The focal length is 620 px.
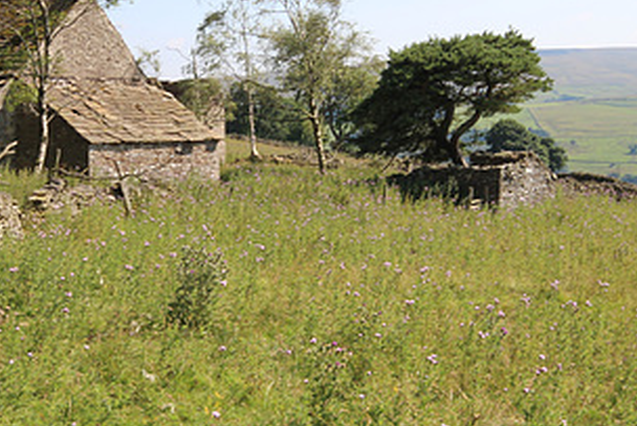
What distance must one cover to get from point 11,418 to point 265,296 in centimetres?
404

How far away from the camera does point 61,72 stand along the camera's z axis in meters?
23.3

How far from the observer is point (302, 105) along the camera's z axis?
30.2 metres

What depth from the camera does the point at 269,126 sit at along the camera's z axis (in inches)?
2822

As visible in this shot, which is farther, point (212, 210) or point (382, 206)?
point (382, 206)

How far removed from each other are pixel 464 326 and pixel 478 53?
24147 millimetres

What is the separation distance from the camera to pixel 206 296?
23.5 feet

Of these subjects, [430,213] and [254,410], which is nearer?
[254,410]

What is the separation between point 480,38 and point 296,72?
10.1 m

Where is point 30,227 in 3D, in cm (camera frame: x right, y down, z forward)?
(-457, 23, 936)

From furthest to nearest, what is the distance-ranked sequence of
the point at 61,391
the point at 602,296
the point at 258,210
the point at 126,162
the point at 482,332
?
the point at 126,162
the point at 258,210
the point at 602,296
the point at 482,332
the point at 61,391

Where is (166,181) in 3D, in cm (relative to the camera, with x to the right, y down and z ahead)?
(-369, -77, 1459)

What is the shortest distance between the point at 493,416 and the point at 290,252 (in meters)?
4.78

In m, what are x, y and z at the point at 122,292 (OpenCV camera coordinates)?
(-2.32, 0.93, 7.11)

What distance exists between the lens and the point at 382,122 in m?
33.4

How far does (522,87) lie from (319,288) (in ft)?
79.3

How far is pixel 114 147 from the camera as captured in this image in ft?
68.8

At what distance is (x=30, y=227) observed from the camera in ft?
30.7

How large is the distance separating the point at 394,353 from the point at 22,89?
17619 mm

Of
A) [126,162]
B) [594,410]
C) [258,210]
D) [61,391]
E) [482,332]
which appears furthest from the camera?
[126,162]

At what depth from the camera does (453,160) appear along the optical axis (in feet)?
106

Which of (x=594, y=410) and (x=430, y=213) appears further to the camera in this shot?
(x=430, y=213)

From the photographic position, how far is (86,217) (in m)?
10.4
